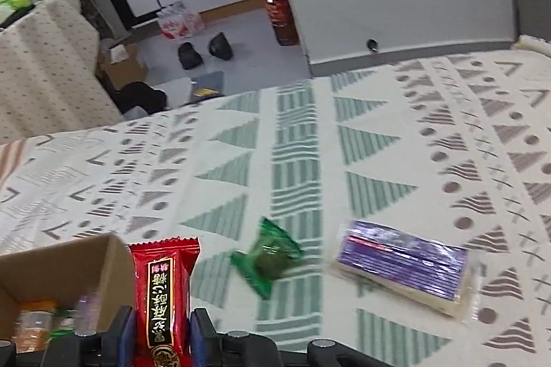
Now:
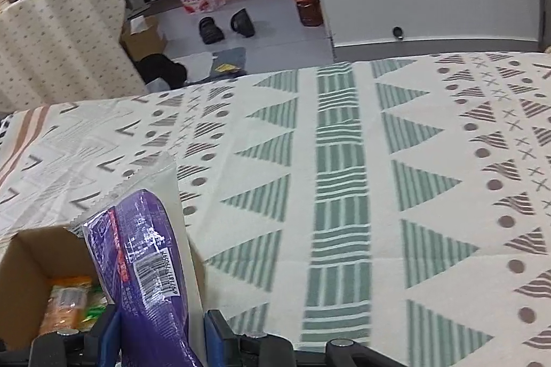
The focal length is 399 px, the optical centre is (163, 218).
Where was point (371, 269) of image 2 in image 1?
[322, 282]
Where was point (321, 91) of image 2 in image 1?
[281, 109]
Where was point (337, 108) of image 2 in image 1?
[295, 125]
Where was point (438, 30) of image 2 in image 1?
[412, 39]
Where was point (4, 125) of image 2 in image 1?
out of view
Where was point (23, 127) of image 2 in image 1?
[1, 160]
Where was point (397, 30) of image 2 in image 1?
[371, 43]
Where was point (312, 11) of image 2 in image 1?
[288, 31]
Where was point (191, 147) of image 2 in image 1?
[155, 173]
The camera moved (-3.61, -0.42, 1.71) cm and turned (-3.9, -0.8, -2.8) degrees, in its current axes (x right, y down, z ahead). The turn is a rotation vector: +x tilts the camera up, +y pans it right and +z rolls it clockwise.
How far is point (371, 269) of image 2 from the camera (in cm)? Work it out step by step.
In image 1: (322, 282)
Lens distortion: too large to triangulate
Estimated depth ≈ 29.2 cm
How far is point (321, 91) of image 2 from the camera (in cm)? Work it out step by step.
In image 1: (281, 109)
Lens distortion: too large to triangulate
Estimated depth ≈ 49.6 cm
